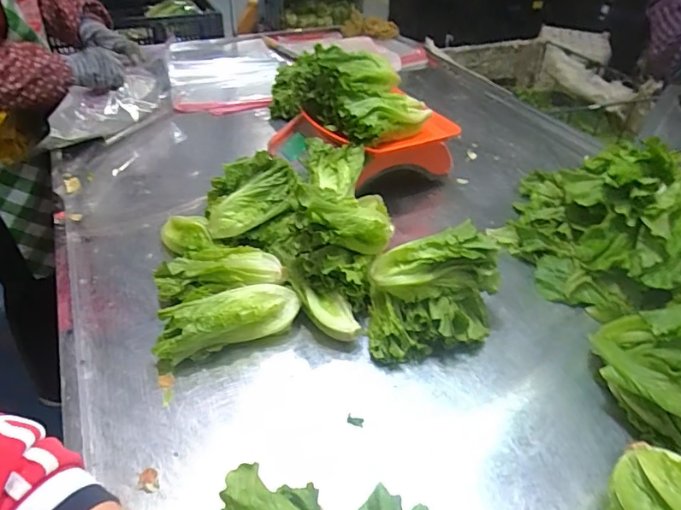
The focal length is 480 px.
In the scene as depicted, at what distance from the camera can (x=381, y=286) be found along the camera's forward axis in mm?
614

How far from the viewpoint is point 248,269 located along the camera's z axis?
25.37 inches

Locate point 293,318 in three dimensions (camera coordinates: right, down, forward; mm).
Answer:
(-61, 83, 626)

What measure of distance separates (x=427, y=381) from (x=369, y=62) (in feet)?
1.849

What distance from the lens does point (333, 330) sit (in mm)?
612

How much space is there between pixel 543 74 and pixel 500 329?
2206 mm

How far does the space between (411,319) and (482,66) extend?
6.762ft

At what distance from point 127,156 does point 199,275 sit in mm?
536

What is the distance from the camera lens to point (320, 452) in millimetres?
518

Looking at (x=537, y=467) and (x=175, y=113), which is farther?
(x=175, y=113)

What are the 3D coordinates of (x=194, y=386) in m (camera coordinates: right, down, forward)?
(-0.172, 0.155, 0.566)

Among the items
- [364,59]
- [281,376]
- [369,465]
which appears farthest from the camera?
[364,59]

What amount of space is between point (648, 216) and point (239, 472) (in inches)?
24.64

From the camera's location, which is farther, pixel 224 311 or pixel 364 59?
pixel 364 59

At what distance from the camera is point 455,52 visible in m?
2.186

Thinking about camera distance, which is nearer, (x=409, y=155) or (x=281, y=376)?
(x=281, y=376)

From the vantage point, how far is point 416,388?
22.97 inches

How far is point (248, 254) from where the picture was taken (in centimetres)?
65.9

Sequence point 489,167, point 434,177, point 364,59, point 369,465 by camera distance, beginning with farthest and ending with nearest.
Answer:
point 489,167 > point 434,177 > point 364,59 > point 369,465

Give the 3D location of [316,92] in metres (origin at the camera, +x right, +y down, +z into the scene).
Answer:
(-0.043, -0.286, 0.847)

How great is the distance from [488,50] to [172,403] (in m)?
2.244

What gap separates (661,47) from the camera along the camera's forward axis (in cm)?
85.3

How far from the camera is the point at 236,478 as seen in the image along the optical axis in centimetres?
43.8
